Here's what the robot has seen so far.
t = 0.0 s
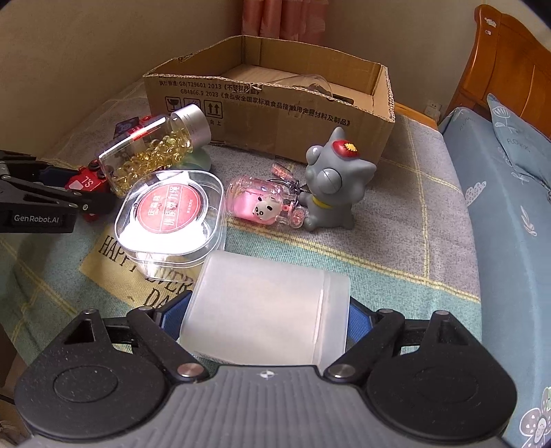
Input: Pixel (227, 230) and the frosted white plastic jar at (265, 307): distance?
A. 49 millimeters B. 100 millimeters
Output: B
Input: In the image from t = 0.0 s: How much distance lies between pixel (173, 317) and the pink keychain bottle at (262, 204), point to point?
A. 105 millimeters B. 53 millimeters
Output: A
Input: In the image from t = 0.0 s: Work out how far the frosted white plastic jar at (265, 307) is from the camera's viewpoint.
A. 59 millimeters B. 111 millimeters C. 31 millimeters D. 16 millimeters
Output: B
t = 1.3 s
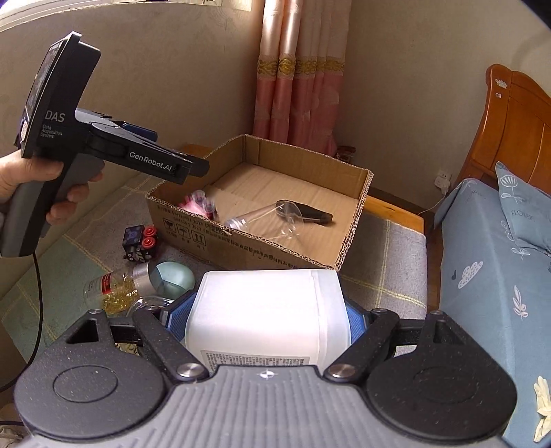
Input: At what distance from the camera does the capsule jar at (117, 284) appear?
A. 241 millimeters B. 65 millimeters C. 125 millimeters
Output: A
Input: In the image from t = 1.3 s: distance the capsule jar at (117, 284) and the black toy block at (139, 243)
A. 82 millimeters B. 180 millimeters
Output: A
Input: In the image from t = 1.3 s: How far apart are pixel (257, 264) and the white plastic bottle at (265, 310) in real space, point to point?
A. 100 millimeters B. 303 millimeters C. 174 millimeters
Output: C
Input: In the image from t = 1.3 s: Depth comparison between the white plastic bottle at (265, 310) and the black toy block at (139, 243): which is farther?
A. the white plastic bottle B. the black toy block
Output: B
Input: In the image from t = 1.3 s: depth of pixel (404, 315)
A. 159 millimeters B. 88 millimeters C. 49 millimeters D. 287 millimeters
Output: D
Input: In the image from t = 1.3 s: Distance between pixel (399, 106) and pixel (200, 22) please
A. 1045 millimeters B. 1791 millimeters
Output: A
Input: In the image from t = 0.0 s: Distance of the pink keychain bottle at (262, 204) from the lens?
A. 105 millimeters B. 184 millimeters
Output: B
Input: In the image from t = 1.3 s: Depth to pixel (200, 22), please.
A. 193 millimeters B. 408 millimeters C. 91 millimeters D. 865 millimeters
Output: B
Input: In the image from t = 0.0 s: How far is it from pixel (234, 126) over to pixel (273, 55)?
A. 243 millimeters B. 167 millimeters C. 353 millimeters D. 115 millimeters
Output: A
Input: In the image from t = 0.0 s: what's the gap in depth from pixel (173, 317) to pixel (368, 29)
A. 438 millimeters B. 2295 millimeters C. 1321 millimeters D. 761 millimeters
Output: D
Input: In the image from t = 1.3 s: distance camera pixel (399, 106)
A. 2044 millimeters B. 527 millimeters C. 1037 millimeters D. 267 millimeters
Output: C
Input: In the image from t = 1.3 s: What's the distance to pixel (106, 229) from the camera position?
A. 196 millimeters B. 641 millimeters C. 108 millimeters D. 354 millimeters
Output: D
